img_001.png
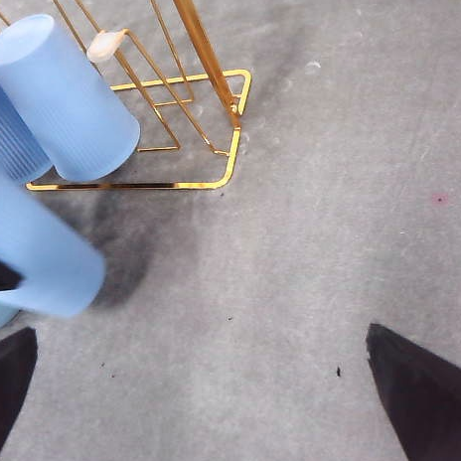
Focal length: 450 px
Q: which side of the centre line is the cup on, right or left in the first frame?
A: Left
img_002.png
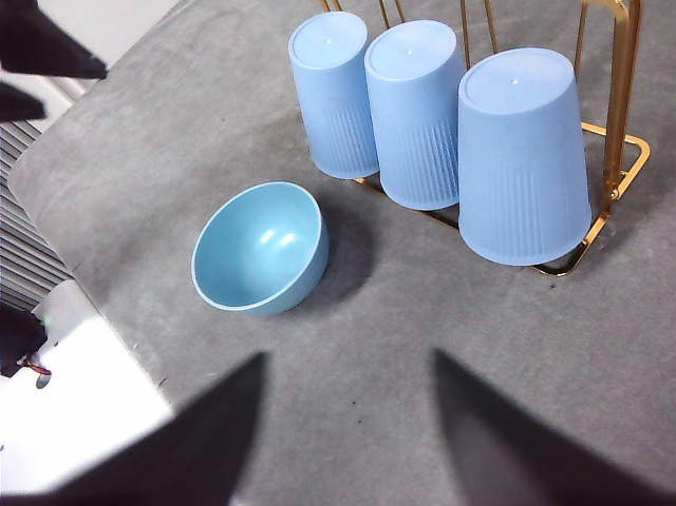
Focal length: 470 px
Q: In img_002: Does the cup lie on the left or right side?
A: Right
